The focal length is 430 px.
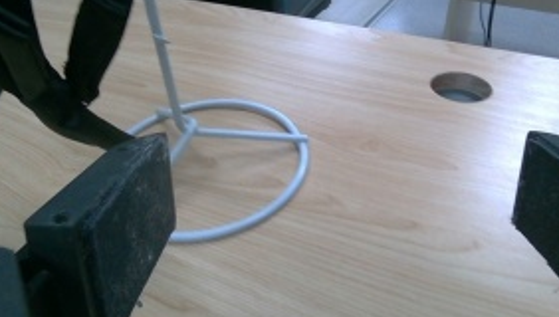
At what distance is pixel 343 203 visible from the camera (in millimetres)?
254

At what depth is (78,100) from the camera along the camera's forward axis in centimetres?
19.0

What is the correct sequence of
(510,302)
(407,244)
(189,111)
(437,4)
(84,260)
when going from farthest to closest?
(437,4), (189,111), (407,244), (510,302), (84,260)

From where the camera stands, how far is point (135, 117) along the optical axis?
0.34 metres

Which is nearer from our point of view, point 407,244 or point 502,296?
point 502,296

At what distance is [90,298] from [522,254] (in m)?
0.22

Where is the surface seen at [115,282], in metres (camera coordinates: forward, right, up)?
(0.074, -0.027, -0.020)

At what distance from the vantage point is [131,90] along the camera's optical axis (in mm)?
372

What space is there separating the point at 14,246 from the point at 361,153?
21.0cm

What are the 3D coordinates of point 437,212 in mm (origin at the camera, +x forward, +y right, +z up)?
(243, 91, -31)

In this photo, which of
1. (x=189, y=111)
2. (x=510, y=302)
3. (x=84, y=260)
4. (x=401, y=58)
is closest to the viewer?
(x=84, y=260)

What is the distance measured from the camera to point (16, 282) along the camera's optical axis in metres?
0.06

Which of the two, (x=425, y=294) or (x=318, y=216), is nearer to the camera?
(x=425, y=294)

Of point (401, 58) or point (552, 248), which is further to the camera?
point (401, 58)

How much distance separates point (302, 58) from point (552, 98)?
0.700 ft

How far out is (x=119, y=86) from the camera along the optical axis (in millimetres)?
377

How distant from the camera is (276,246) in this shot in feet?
0.77

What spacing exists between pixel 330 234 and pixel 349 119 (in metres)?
0.11

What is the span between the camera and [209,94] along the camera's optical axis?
1.175 feet

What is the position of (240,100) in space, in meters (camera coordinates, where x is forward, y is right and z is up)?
(0.337, -0.029, 0.046)

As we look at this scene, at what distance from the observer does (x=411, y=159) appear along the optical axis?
28.0cm

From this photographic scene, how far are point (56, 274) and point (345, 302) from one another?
162 millimetres

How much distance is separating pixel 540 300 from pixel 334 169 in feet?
0.43
